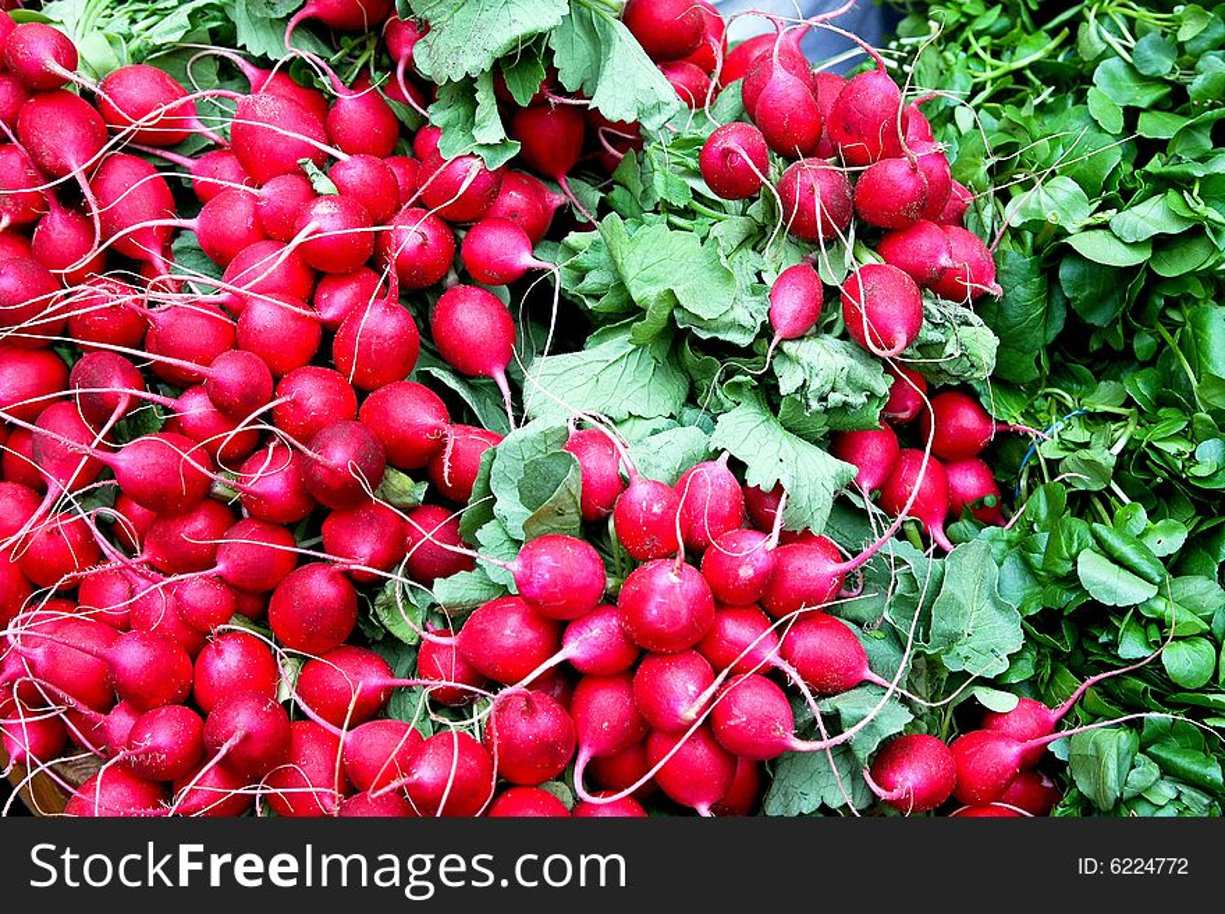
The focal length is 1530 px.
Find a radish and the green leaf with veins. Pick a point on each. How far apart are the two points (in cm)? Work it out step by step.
Radish: at (475, 335), depth ≈ 51.3 cm
Green leaf with veins: at (783, 462), depth ≈ 48.0 cm
Gap across the image ≈ 10.8 cm
Depth gap = 51.3 - 48.0 = 3.3 cm
Distance = √(gap across the image² + depth gap²) = √(10.8² + 3.3²) = 11.3 cm
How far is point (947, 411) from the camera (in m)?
0.551
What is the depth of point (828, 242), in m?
0.517
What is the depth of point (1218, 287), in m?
0.557
